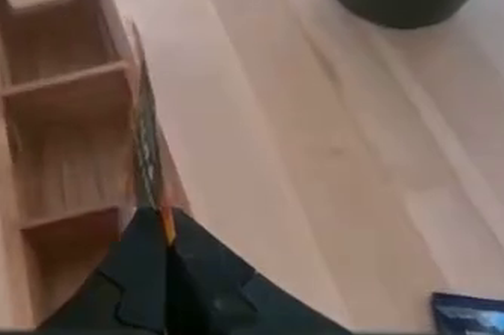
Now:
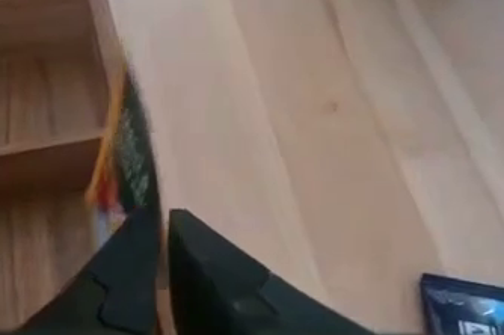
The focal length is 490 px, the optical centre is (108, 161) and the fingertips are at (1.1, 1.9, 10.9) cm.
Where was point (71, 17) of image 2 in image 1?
[112, 96]
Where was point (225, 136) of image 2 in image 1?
[248, 183]
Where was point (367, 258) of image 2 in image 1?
[382, 283]
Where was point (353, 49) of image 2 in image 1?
[351, 101]
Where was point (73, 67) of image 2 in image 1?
[111, 135]
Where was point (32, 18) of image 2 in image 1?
[78, 98]
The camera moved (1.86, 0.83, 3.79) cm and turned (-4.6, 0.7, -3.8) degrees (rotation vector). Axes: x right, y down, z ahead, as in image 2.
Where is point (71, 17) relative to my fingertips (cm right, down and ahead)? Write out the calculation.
In image 1: (112, 96)
Lens distortion: small
With the camera's turn undone = (112, 96) rotated by (4.6, -0.7, 3.8) degrees = (112, 56)
Disparity in x = 112 - 71 = 41 px
Pixels from centre = 112 - 108 = 4 px
Depth = (focal length * move right - pixels from centre * move ahead) / disparity = (490 * 1.86 - 4 * 3.79) / 41 = (911.4 - 15.16) / 41 = 896.24 / 41 = 21.9 cm
Right of the camera = (x - centre x) * depth / focal length = (71 - 108) * 21.9 / 490 = -1.7 cm
Down from the camera = (y - centre y) * depth / focal length = (17 - 161) * 21.9 / 490 = -6.4 cm
From the fingertips = (right, down, depth) - fingertips = (-1.7, -6.4, 21.9) - (1.1, 1.9, 10.9) = (-2.8, -8.3, 11.0) cm
If I closed now, would that point be between the fingertips? no
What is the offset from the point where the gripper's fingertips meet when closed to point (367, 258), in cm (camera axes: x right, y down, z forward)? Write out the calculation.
In image 1: (382, 283)
Lens distortion: small
With the camera's turn undone = (382, 283) rotated by (4.6, -0.7, 3.8) degrees = (362, 258)
Disparity in x = 362 - 367 = -5 px, too small to triangulate
Depth ≈ 19.6 cm
Right of the camera = (x - centre x) * depth / focal length = (367 - 108) * 19.6 / 490 = 10.4 cm
Down from the camera = (y - centre y) * depth / focal length = (258 - 161) * 19.6 / 490 = 3.9 cm
From the fingertips = (right, down, depth) - fingertips = (10.4, 3.9, 19.6) - (1.1, 1.9, 10.9) = (9.3, 2.0, 8.7) cm
If I closed now, would that point be between the fingertips? no
